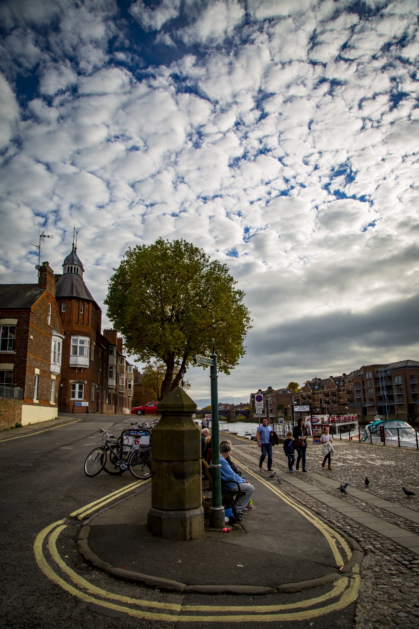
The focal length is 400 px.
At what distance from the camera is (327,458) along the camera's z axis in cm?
1625

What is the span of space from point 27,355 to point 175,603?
95.7 ft

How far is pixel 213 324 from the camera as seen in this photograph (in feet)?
113

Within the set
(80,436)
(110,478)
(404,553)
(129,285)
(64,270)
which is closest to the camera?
(404,553)

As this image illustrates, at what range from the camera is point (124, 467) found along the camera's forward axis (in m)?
11.7

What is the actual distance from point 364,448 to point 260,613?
77.4 ft

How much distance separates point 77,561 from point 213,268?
105 feet

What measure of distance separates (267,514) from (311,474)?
6.98 m

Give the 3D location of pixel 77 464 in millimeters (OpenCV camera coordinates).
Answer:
(-4257, 4805, 12992)

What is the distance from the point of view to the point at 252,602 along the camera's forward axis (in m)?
4.36

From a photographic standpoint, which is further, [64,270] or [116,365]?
[116,365]

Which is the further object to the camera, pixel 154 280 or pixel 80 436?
pixel 154 280

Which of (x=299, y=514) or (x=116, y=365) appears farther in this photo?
(x=116, y=365)

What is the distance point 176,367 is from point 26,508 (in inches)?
1347

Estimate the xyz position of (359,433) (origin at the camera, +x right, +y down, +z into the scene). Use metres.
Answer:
(12.87, 10.21, 34.66)

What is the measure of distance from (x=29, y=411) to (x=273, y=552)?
2654cm

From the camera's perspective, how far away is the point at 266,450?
592 inches

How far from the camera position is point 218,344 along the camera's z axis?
110 feet

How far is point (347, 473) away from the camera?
1470 centimetres

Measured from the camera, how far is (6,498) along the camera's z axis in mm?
8453

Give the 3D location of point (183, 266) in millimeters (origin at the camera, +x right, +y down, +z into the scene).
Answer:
(-2220, -4091, 34469)

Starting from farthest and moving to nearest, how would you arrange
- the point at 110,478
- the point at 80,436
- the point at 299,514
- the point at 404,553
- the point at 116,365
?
the point at 116,365, the point at 80,436, the point at 110,478, the point at 299,514, the point at 404,553

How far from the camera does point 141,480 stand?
11.5m
